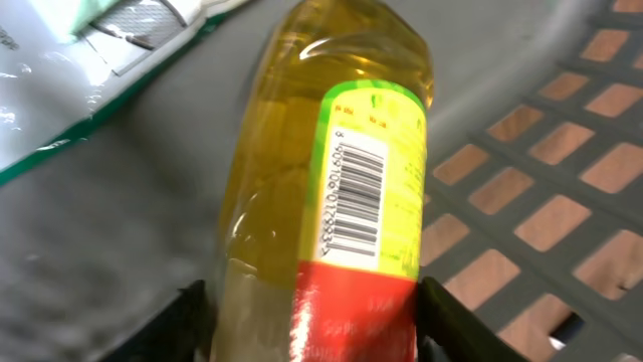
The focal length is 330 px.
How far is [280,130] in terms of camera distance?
0.246 feet

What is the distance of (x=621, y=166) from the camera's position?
4.94 inches

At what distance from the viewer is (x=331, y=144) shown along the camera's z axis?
0.238ft

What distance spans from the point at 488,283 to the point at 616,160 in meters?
0.073

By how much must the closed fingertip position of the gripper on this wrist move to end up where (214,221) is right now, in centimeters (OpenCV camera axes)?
(-4.3, -1.7, 3.9)

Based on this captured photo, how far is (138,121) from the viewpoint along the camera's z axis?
0.105 m

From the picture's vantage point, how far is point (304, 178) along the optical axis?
0.233 ft

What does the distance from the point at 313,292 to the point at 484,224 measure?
0.305 feet

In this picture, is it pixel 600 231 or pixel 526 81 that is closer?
pixel 600 231

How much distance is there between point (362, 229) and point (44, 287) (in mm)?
126

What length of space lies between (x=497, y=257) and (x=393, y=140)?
2.93 inches

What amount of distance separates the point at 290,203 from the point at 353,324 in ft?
0.093

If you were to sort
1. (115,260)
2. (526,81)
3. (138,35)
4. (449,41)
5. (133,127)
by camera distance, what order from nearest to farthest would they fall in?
(138,35) → (133,127) → (115,260) → (449,41) → (526,81)

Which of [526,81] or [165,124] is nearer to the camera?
[165,124]

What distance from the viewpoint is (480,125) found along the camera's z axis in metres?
0.163

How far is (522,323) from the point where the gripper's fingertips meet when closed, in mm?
68

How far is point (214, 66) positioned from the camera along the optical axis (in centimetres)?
10.8

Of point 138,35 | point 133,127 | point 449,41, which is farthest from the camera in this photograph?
point 449,41

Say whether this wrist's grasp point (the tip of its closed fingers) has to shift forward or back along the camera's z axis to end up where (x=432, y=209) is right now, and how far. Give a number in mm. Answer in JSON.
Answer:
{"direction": "forward", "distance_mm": 48}

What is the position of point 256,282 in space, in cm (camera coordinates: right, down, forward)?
(-1.4, 2.1, 6.8)

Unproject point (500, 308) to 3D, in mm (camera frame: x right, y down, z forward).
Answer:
(61, 43, 110)

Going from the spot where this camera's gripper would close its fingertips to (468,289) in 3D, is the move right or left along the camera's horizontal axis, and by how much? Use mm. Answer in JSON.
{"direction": "right", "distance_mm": 54}

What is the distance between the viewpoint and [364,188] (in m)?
0.073

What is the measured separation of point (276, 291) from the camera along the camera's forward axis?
67mm

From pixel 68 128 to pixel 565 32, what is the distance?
0.727 ft

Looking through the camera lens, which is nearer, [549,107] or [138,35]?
[138,35]

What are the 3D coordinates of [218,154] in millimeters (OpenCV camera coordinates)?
(-39, -10, 122)
